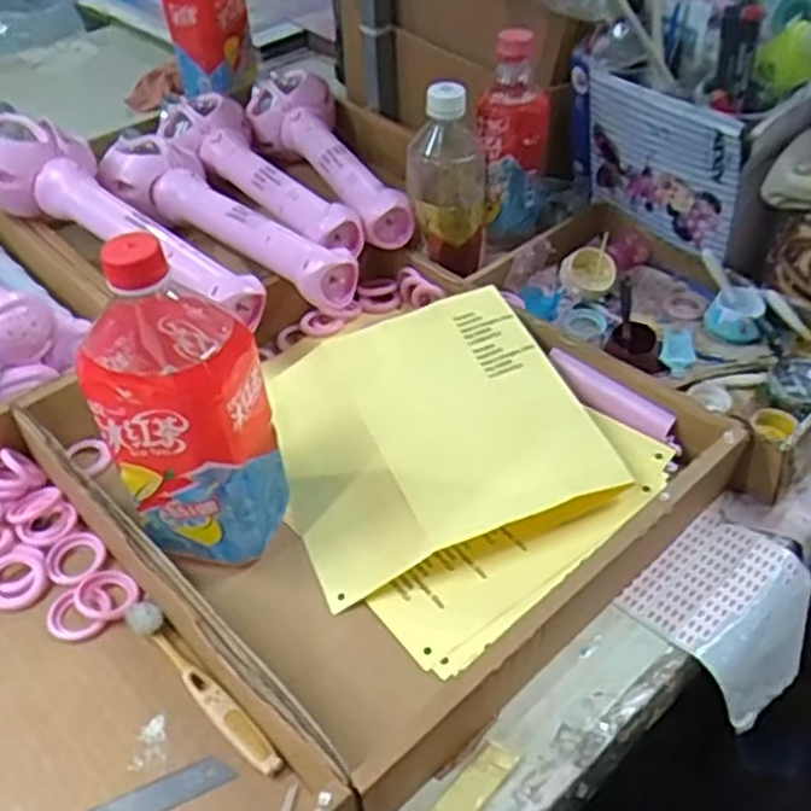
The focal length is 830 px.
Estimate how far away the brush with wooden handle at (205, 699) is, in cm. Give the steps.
Opposite edges: (133, 605), (278, 773)
Actual size ≈ 12.6 cm
Size in pixels = √((278 - 133)² + (773 - 605)²) = 222 px
Depth = focal length × actual size / size in pixels = 830 × 12.6 / 222 = 47.1 cm
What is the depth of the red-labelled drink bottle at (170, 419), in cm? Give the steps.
Opposite edges: (116, 238), (251, 563)
Actual size ≈ 20.5 cm
Size in pixels = √((251 - 116)² + (563 - 238)²) = 352 px
Depth = focal length × actual size / size in pixels = 830 × 20.5 / 352 = 48.3 cm
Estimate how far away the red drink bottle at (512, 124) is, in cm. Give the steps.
Opposite edges: (512, 27), (512, 245)
Actual size ≈ 19.2 cm
Size in pixels = 245 - 27 = 218 px
Depth = focal length × actual size / size in pixels = 830 × 19.2 / 218 = 73.1 cm
